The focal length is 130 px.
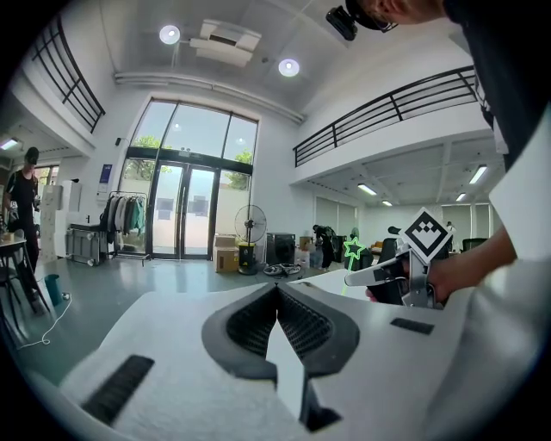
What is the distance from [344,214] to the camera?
601.2cm

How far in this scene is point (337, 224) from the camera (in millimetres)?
5701

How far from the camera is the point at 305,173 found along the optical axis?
379.1 cm

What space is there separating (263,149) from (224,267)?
3.62 m

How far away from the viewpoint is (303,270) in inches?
131.18

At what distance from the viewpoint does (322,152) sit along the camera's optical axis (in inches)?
137.23

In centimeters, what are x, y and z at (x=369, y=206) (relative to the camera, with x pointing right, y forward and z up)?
(525.9, 630.2, 72.7)

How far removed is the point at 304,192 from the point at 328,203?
1.46 m

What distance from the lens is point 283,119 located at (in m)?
4.27

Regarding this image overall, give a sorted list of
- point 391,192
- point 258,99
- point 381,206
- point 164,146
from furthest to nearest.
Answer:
point 381,206 > point 391,192 > point 258,99 > point 164,146

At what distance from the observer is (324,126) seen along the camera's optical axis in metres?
3.38

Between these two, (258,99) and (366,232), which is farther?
(366,232)

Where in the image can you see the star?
(353, 251)

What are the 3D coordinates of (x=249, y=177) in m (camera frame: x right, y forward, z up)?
(-0.824, 3.928, 1.332)

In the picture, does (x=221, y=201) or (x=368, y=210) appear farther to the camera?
(x=368, y=210)

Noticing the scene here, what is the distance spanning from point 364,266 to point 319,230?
258.0cm

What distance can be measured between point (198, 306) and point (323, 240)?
4.13 metres

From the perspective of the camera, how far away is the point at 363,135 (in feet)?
7.29
